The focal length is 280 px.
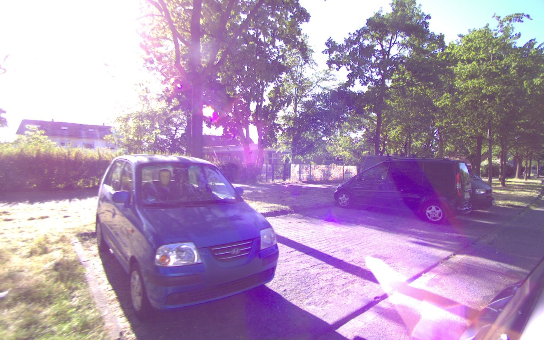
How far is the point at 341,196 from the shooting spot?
33.0 ft

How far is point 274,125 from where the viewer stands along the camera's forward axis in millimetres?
24214

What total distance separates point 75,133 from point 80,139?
5.71 feet

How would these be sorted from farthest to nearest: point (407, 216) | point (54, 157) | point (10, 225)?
1. point (54, 157)
2. point (407, 216)
3. point (10, 225)

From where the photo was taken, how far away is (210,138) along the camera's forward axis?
225 ft

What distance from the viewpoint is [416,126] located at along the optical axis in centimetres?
3768

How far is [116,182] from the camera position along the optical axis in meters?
4.54

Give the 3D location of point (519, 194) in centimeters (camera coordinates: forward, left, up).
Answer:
(1544, -1376, -147)

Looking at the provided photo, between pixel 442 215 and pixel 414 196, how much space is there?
0.85 meters

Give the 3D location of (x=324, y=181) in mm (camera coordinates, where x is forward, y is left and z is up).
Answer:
(23144, -4655, -1193)

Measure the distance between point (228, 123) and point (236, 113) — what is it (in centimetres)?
183

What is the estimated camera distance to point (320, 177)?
85.6 feet

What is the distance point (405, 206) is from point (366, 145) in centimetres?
2292

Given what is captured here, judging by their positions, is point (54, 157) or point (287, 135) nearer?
point (54, 157)

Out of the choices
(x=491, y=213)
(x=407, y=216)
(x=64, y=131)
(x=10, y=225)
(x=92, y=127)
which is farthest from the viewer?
(x=92, y=127)

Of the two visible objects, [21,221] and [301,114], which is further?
[301,114]

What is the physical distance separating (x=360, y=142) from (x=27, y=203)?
90.5 ft

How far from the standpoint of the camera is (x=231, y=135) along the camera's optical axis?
970 inches

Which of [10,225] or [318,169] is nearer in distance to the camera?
[10,225]

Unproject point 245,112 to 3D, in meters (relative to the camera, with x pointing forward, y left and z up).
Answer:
(21.72, 1.80, 4.00)

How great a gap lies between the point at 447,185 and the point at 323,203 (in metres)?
3.72

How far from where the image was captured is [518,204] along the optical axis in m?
12.1

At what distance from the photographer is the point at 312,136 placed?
83.8 ft
